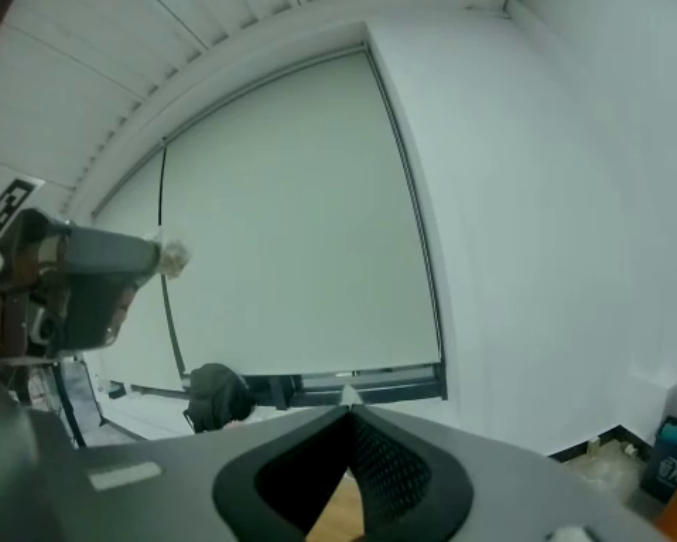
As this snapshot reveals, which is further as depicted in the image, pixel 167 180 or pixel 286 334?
pixel 167 180

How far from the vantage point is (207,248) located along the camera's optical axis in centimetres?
123.3

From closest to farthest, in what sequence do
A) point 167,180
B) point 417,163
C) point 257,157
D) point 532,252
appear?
1. point 532,252
2. point 417,163
3. point 257,157
4. point 167,180

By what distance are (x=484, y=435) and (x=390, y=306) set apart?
0.683m

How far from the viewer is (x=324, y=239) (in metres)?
1.039

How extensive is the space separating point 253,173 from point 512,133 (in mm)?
1304

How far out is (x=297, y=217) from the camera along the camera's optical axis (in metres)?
1.086

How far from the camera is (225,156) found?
1.266m

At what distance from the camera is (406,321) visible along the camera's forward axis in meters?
0.908

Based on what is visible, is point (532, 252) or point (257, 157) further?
point (257, 157)

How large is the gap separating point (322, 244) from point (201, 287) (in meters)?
0.841

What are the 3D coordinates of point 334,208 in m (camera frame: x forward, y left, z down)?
(1.041, 0.022, -0.305)

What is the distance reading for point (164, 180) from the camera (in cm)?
143.6

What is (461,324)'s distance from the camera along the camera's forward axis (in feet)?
2.172

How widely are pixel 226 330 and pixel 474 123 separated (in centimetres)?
160.1

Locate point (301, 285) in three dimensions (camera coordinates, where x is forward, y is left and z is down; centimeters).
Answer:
(104.9, 18.2, 6.8)

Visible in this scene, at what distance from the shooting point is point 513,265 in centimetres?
63.1
